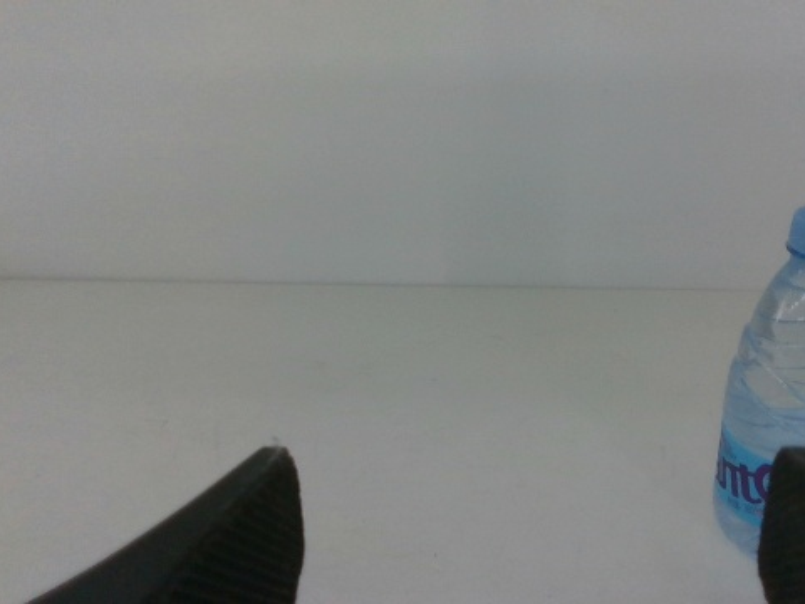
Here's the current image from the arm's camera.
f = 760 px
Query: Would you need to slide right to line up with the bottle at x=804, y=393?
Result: yes
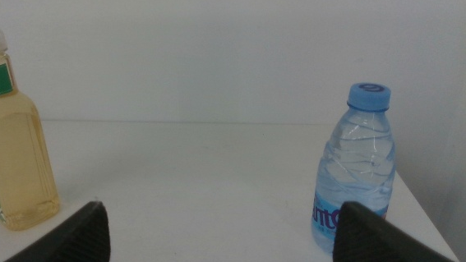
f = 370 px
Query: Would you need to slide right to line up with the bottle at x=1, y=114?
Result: no
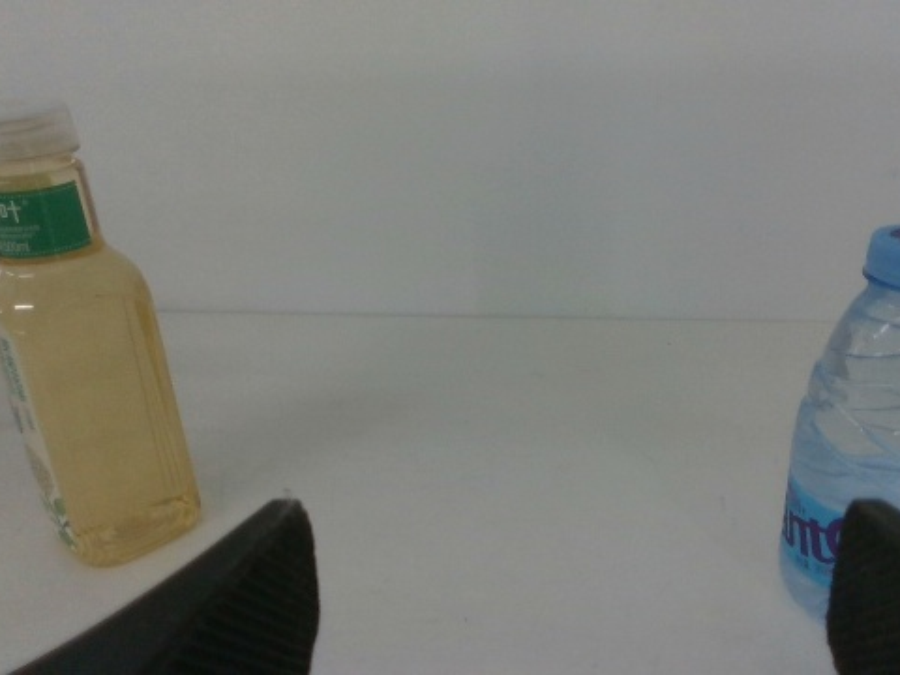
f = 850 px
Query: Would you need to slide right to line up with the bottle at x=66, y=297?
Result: no
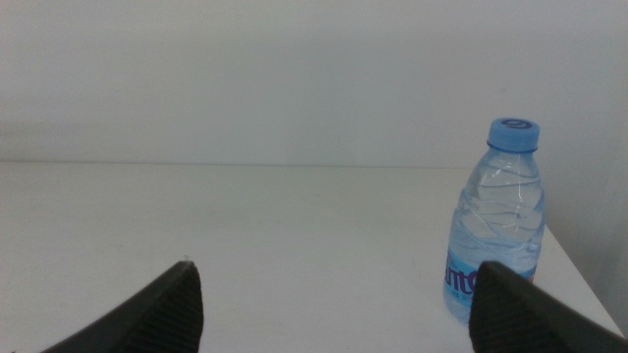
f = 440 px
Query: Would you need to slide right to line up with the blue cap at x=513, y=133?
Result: yes
